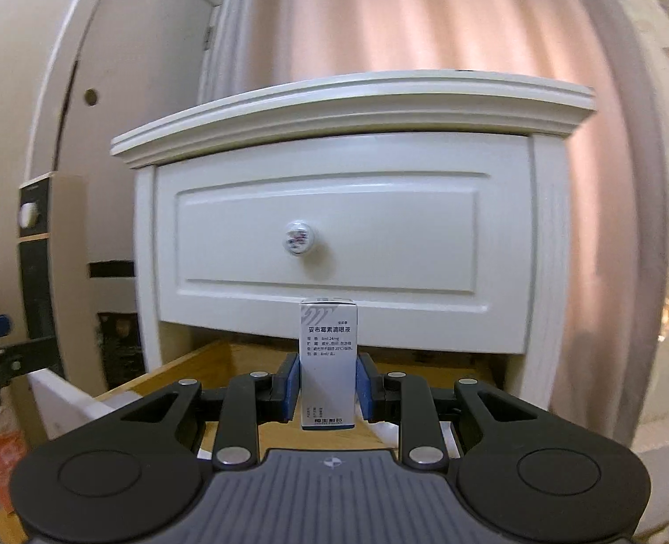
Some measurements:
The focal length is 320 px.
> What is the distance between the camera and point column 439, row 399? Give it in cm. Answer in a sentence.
Relative to the camera, point column 439, row 399 sits at a depth of 8.5 centimetres.
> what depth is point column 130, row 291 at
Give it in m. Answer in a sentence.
From the lens, point column 130, row 291 is about 0.523 metres away.
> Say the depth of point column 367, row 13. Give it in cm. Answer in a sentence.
Point column 367, row 13 has a depth from the camera of 73.4 centimetres.
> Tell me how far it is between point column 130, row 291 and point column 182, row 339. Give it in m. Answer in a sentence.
A straight line from point column 130, row 291 to point column 182, row 339 would be 0.217 metres long.
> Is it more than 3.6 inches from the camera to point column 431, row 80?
yes
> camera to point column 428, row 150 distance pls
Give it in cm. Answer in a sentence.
The range from the camera to point column 428, row 150 is 26.1 centimetres.
